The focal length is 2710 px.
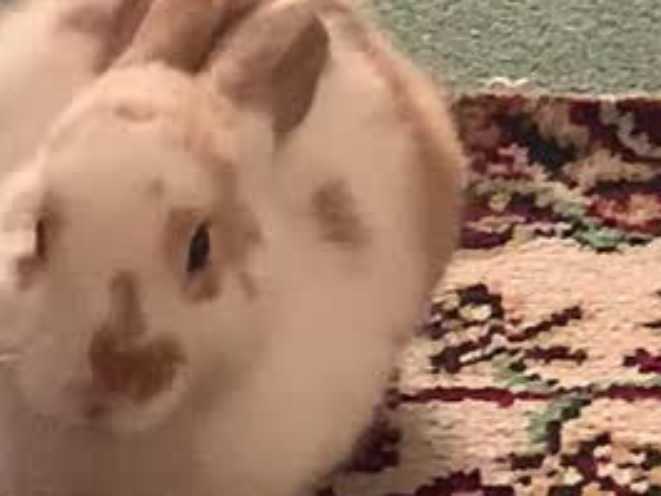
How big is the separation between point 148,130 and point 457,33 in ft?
1.96

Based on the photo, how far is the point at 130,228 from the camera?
1137 mm

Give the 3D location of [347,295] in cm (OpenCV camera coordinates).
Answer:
(1, 2, 128)

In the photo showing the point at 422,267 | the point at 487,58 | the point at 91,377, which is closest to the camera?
the point at 91,377

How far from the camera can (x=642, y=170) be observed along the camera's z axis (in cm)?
159

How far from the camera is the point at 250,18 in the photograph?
123cm

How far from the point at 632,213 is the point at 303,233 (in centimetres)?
34

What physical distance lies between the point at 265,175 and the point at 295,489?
154 millimetres

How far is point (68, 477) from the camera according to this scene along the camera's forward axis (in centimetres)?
123

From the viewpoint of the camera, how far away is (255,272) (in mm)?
1199

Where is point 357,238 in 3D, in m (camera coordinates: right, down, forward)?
(0.01, 0.00, 1.29)

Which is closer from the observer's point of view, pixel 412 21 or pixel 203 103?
pixel 203 103

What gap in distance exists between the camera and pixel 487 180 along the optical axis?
1.58 m

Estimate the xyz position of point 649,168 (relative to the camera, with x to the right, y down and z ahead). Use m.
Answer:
(0.19, -0.05, 1.59)

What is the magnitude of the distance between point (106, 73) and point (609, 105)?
48cm

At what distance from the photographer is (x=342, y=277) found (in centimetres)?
128

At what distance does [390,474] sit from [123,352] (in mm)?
270

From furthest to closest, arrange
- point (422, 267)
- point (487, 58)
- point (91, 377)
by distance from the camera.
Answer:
point (487, 58)
point (422, 267)
point (91, 377)

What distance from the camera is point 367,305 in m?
1.30

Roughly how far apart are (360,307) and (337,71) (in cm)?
12

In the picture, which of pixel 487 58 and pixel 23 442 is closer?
pixel 23 442

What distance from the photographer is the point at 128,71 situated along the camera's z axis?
120 centimetres

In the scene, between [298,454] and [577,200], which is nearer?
[298,454]
